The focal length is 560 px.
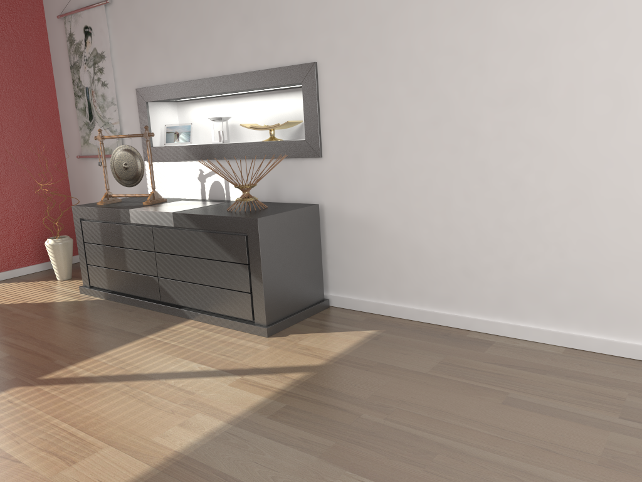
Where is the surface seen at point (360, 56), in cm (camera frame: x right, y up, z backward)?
(20, 94, -284)

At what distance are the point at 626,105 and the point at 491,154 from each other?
57 cm

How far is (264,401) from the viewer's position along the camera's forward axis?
2138mm

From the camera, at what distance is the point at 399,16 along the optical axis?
2.67 m

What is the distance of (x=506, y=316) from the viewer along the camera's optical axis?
2.64 meters

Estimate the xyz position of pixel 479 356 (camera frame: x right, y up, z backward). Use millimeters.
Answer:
(696, -506, -2434)

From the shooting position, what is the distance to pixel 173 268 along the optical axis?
3191 millimetres

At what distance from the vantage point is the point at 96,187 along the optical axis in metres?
4.51

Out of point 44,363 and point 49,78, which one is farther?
point 49,78

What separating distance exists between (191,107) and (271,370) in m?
2.33

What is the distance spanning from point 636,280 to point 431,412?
1042 millimetres

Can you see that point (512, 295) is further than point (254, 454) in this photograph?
Yes

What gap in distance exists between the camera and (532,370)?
7.45ft

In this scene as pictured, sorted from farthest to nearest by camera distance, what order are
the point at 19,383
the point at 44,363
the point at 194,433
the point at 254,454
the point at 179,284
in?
the point at 179,284 > the point at 44,363 > the point at 19,383 > the point at 194,433 > the point at 254,454

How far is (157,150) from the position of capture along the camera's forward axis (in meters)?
3.93

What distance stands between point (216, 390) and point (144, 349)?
26.4 inches

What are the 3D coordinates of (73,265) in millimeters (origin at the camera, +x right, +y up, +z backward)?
(-2106, -210, -4723)

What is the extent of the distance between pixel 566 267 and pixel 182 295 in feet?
6.65

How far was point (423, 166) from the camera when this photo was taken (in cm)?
275

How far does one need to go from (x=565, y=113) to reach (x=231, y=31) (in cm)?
199

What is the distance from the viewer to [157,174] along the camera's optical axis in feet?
13.1

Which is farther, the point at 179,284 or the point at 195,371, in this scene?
the point at 179,284

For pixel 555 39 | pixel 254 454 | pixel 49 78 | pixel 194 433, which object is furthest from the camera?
pixel 49 78
